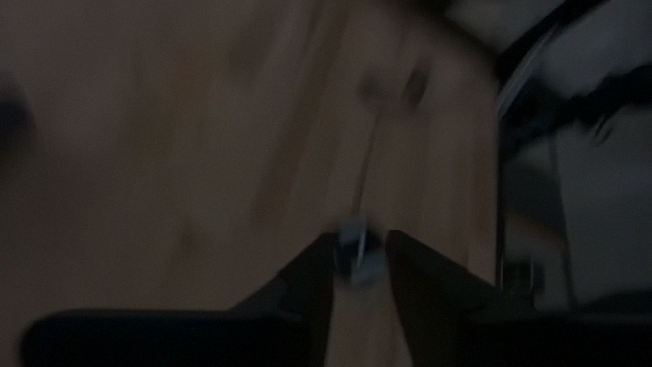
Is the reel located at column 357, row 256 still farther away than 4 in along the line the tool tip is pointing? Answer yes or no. Yes
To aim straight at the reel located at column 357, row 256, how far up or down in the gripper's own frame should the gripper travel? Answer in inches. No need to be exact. Down by 6 in
